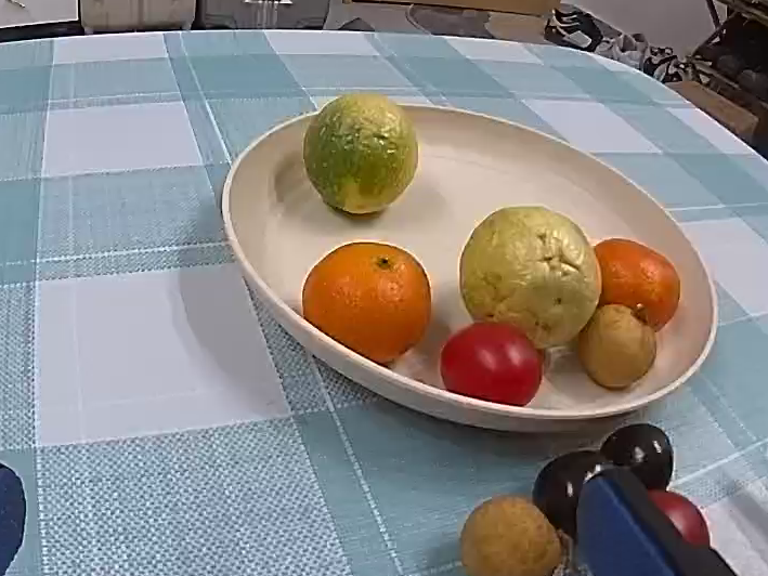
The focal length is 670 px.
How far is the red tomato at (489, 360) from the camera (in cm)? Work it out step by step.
True size: about 3.2 cm
Edge pixels: (443, 349), (542, 374)
Apparent size = sqrt((542 - 443)^2 + (374 - 349)^2) = 102 px
Depth = focal length * true size / apparent size = 670 * 3.2 / 102 = 21.0 cm
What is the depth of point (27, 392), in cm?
20.1
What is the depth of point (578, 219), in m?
0.307
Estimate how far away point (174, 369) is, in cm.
21.7
